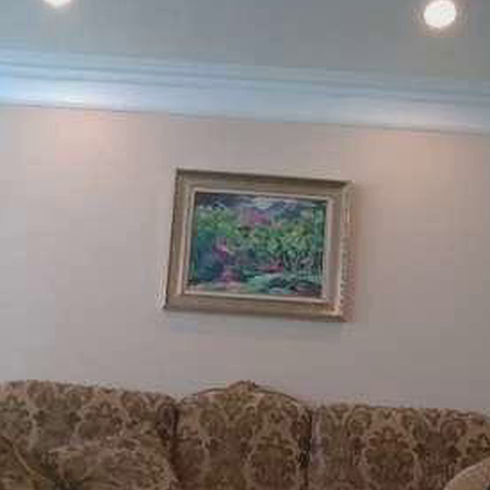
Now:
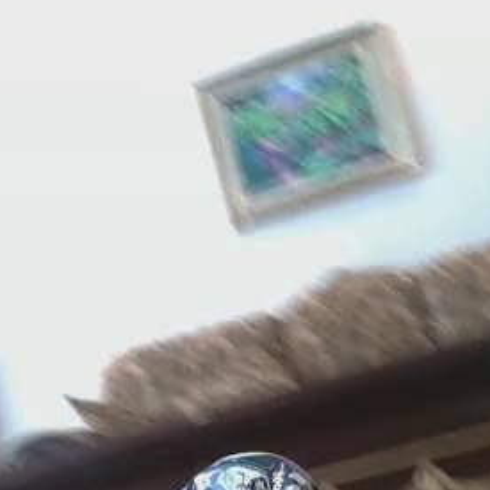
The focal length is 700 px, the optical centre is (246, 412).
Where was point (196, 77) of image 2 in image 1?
[183, 166]
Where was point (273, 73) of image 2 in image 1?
[249, 188]
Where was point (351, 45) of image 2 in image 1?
[323, 191]
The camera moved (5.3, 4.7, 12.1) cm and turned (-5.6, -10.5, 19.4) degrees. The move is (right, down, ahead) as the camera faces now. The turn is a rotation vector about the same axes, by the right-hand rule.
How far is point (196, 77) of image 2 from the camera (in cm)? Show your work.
In image 1: (183, 166)
Lens distortion: small
Without the rotation = (183, 166) rotated by (5.6, 10.5, -19.4) degrees = (217, 105)
Disparity in y = 105 − 77 = 28 px
Pixels from centre = 105 − 412 = -307 px
Depth = (focal length × move down − pixels from centre × move ahead) / disparity = (700 × 4.7 − (-307) × 12.1) / 28 = (3290 − (-3714.7)) / 28 = 7004.7 / 28 = 250.2 cm
